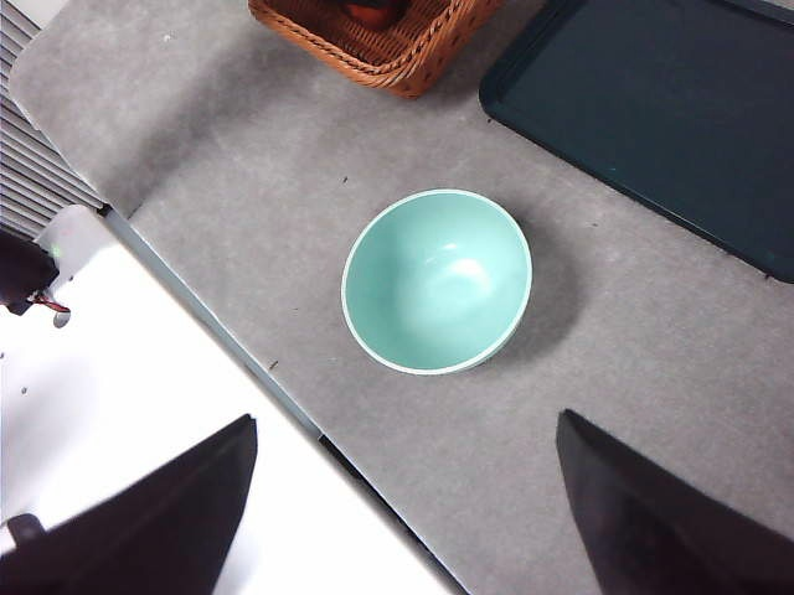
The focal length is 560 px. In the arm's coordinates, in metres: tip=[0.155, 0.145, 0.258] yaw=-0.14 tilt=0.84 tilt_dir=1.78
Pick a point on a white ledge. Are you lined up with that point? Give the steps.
White ledge: at (125, 373)
Spot straight below the gripper: (547, 499)
Offset right in the image ≈ -0.323 m
Offset up in the image ≈ 0.097 m
Image right, in the arm's axes = (cos(yaw), sin(yaw)) = (cos(-0.14), sin(-0.14)) = (0.990, -0.140)
Image up, in the arm's axes = (-sin(yaw), cos(yaw)) = (0.140, 0.990)
Move = offset right × image right + offset up × image up = -0.323 × (0.990, -0.140) + 0.097 × (0.140, 0.990) = (-0.306, 0.141) m
Target = tip + move = (0.155, 0.145) + (-0.306, 0.141) = (-0.151, 0.286) m
Length of the move = √((-0.306)² + 0.141²) = 0.337 m
Lined up (within 0.02 m)? 0.337 ≥ 0.02, so no
